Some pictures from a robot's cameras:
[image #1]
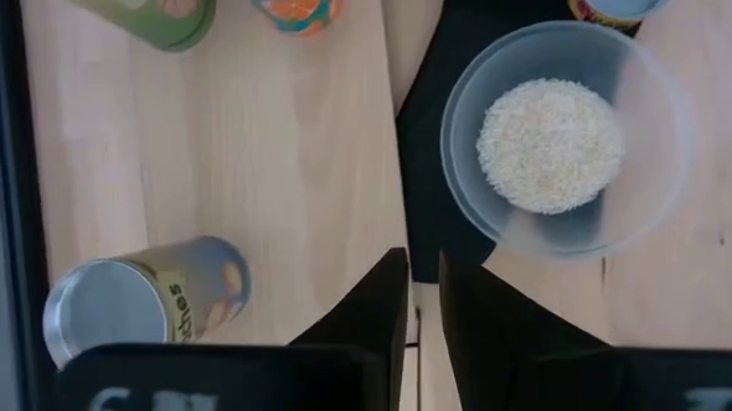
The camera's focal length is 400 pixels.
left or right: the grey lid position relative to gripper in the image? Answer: left
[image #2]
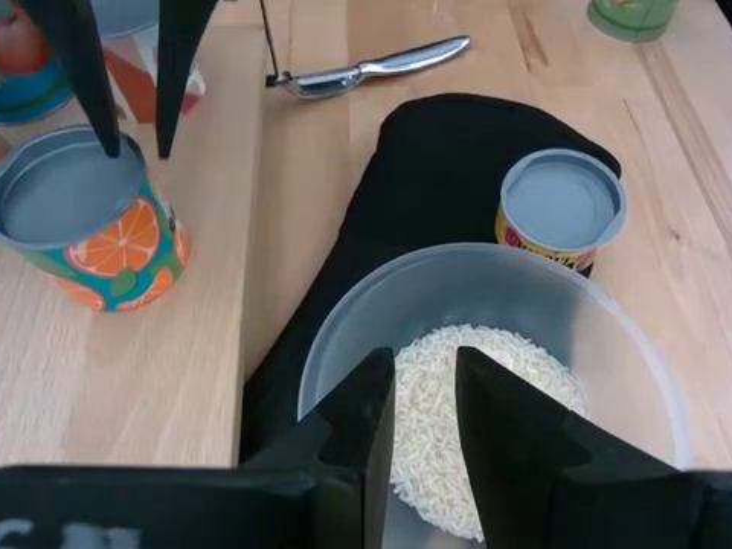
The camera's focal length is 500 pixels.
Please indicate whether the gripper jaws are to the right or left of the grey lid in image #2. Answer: left
